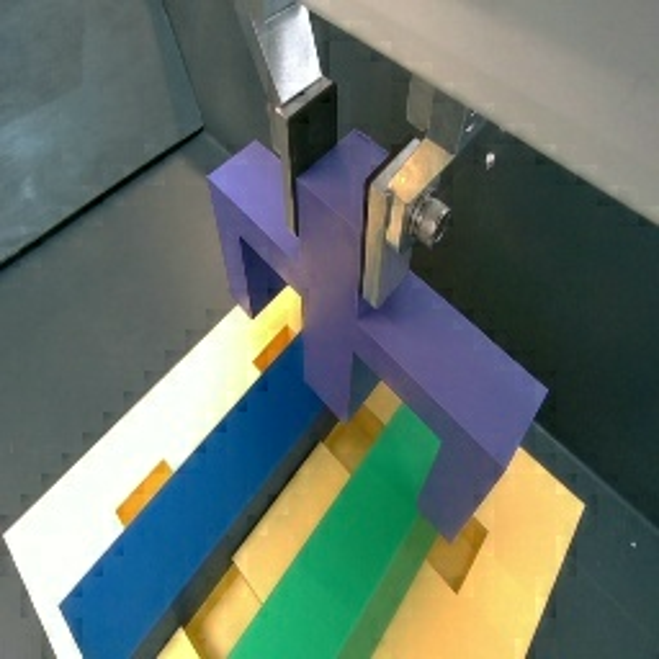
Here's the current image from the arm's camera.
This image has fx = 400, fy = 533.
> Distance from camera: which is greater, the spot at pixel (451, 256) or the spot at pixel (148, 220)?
Between the spot at pixel (148, 220) and the spot at pixel (451, 256), the one that lies farther from the camera is the spot at pixel (148, 220).
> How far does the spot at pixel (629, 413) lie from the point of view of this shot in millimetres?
In this image, the depth of the spot at pixel (629, 413) is roughly 260 millimetres.
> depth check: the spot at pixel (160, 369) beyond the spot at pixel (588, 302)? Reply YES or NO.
YES.
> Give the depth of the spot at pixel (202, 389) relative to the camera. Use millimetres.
The camera sees the spot at pixel (202, 389) at a depth of 258 millimetres.
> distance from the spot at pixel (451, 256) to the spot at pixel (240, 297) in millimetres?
The vector from the spot at pixel (451, 256) to the spot at pixel (240, 297) has a length of 172 millimetres.
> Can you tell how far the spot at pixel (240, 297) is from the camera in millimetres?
Along the camera's viewing axis, the spot at pixel (240, 297) is 234 millimetres out.
